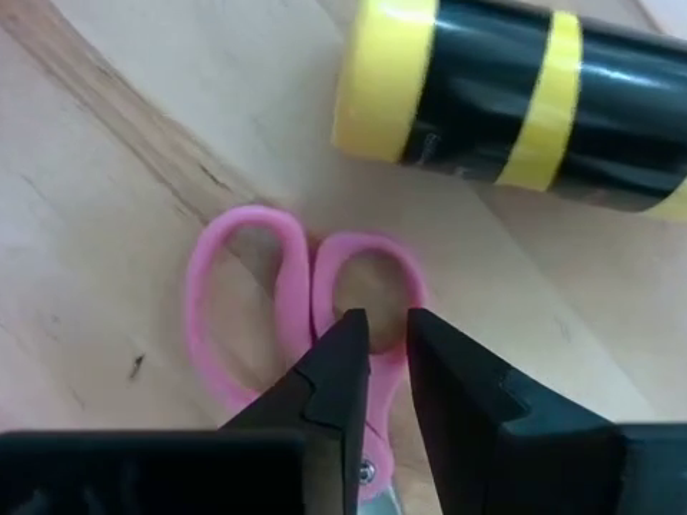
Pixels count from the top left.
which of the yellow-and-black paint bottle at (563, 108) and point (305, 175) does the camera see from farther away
point (305, 175)
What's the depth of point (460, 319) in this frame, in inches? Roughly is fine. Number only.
5
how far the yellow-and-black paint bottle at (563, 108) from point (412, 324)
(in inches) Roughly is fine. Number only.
2
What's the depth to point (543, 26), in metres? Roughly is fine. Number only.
0.08
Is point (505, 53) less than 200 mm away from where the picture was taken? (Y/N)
Y.
